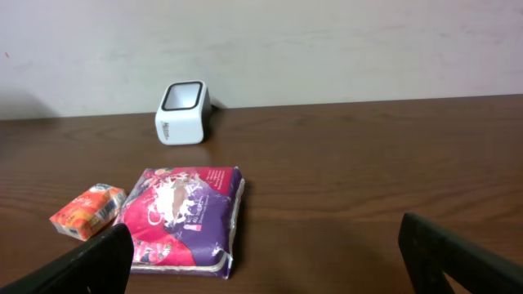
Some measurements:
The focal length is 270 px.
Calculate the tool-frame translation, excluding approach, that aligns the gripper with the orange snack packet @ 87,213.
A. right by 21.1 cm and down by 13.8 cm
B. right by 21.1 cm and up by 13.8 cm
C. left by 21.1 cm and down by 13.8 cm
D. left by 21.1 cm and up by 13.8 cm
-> C
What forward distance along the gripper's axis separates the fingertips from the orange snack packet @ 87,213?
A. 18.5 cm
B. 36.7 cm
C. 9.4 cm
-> A
